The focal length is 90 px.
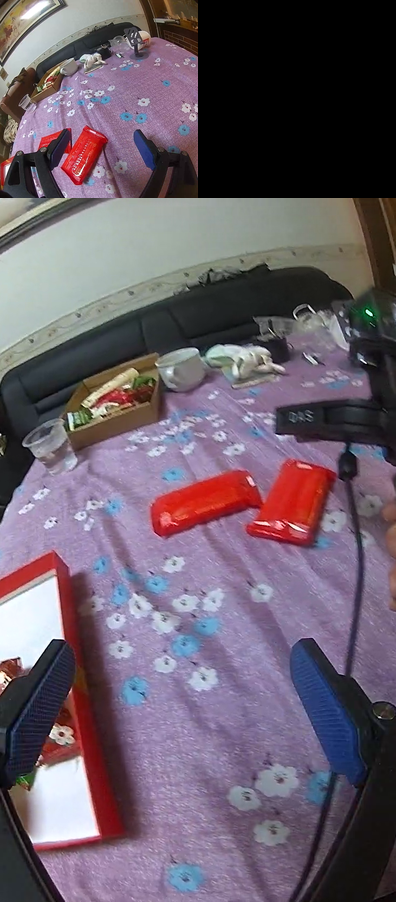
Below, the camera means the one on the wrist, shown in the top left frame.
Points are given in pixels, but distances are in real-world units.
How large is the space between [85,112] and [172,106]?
0.20 metres

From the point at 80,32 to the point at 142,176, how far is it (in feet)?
5.59

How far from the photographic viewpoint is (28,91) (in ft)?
3.95

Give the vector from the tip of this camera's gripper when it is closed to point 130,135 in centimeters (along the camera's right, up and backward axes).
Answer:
(5.0, -1.9, -2.0)

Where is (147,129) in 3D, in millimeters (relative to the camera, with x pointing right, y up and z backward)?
(84, -52, -142)

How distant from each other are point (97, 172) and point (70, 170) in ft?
0.16

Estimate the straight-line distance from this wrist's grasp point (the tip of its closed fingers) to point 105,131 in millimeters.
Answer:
48

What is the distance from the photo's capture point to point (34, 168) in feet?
0.51

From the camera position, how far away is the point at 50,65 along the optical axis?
4.272ft

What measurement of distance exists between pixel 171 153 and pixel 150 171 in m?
0.07

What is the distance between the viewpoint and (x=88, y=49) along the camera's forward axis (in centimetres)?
120.7

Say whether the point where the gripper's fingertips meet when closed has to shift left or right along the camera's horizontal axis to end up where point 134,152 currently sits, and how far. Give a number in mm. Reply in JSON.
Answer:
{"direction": "right", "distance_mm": 52}

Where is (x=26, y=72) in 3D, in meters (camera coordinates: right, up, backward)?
(-1.205, 0.452, -1.166)

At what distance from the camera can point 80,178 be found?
110 millimetres

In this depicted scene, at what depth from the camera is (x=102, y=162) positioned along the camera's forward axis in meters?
0.13

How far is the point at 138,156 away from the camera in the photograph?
116mm

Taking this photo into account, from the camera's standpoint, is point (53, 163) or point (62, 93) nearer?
point (53, 163)

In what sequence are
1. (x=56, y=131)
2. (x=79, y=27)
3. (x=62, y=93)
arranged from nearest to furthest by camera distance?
(x=56, y=131) → (x=62, y=93) → (x=79, y=27)

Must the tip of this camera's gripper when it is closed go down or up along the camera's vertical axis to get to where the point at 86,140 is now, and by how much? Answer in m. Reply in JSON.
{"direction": "down", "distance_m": 0.031}

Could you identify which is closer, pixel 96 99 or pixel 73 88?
pixel 96 99

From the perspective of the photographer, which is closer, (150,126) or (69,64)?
(150,126)

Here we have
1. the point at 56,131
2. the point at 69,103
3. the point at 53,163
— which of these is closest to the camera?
the point at 53,163

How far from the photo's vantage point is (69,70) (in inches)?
16.29

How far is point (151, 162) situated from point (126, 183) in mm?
80

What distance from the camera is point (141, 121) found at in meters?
0.16

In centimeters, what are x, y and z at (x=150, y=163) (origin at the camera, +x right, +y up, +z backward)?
(4.4, -5.5, -5.8)

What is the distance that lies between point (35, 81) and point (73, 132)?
1.65 meters
